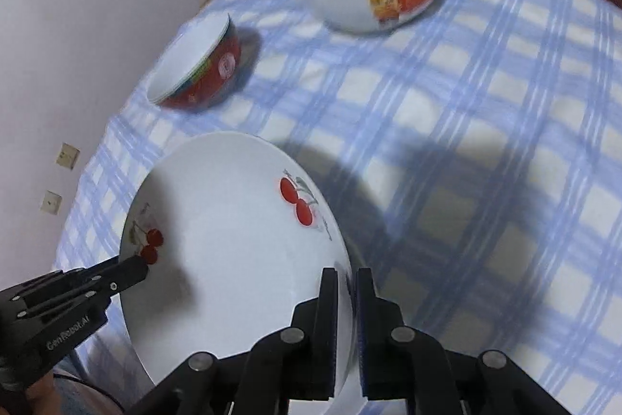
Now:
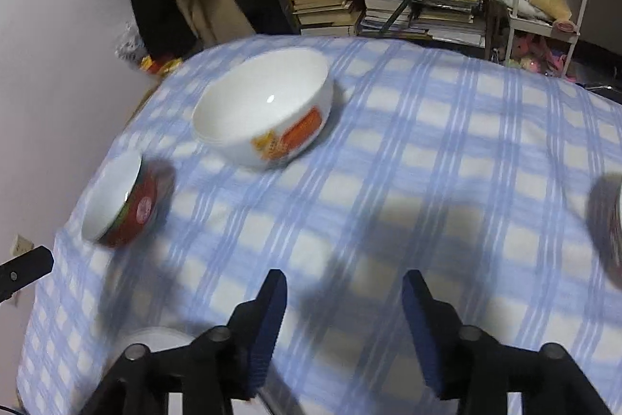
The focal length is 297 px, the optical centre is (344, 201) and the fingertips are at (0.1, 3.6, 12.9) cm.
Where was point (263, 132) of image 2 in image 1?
out of view
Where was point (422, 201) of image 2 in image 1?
[528, 83]
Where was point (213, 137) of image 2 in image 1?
out of view
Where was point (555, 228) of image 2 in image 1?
out of view
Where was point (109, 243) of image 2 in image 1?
[180, 103]
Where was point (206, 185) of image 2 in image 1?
[298, 49]
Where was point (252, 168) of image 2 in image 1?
[352, 34]
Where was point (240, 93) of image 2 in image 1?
out of view
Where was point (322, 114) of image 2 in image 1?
out of view
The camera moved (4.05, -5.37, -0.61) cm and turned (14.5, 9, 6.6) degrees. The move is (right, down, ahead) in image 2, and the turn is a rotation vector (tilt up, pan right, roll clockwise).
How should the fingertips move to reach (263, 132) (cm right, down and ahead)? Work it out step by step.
Match in image 1: out of view, so can't triangulate
Depth by eye ≈ 20.3 cm
Right of the camera ≈ -5.8 cm
Down from the camera ≈ -4.9 cm
Offset = (right, down, depth) - fingertips = (-5.8, -4.9, 20.3) - (0.1, 3.6, 12.9) = (-5.9, -8.5, 7.4) cm
Between the fingers? no
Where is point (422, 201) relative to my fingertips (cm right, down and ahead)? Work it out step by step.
Match in image 1: (528, 83)
Lens distortion: too large to triangulate
Depth by eye ≈ 22.5 cm
Right of the camera = (x - centre x) * depth / focal length = (422 - 344) * 22.5 / 297 = 5.9 cm
Down from the camera = (y - centre y) * depth / focal length = (201 - 201) * 22.5 / 297 = 0.0 cm
Offset = (right, down, depth) - fingertips = (5.9, 0.0, 22.5) - (0.1, 3.6, 12.9) = (5.8, -3.6, 9.6) cm
Between the fingers? no
